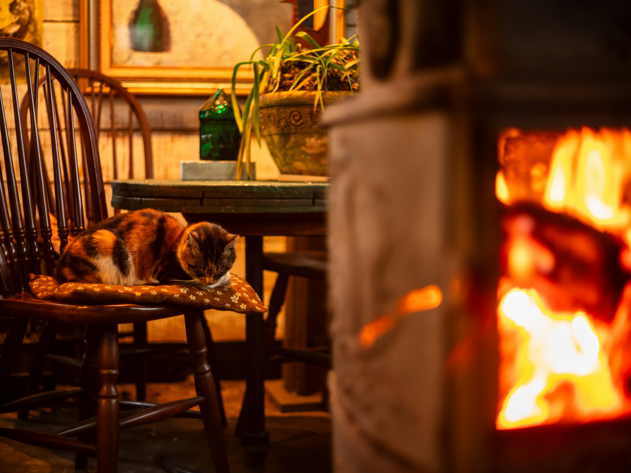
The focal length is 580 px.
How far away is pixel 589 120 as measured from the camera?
0.59 meters

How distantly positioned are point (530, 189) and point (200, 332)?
2.99 ft

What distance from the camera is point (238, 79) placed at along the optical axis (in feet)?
7.84

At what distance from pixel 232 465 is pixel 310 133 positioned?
0.96 m

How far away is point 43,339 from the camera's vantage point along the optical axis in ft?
5.94

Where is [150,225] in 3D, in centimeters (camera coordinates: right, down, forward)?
(-40, -3, 143)

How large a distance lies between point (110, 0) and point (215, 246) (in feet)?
4.55

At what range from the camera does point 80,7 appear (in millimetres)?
2249

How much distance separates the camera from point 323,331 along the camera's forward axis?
2.20 m

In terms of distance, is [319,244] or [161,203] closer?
[161,203]

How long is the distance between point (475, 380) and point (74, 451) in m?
1.26

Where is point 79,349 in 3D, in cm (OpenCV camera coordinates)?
(-87, 42, 215)

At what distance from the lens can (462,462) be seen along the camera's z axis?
564 millimetres

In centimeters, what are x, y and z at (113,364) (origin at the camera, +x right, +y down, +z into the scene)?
(-42, 27, 123)

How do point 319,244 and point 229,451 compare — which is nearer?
point 229,451

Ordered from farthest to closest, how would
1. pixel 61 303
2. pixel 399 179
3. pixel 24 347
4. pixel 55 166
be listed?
pixel 24 347, pixel 55 166, pixel 61 303, pixel 399 179

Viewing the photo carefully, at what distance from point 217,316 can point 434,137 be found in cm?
198

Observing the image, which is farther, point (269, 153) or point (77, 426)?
point (269, 153)

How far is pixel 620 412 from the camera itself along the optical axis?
686 millimetres

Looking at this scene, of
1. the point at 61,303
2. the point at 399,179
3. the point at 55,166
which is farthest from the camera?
the point at 55,166

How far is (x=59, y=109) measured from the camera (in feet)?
7.63

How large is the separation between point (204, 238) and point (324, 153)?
39cm

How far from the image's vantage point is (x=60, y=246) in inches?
65.7
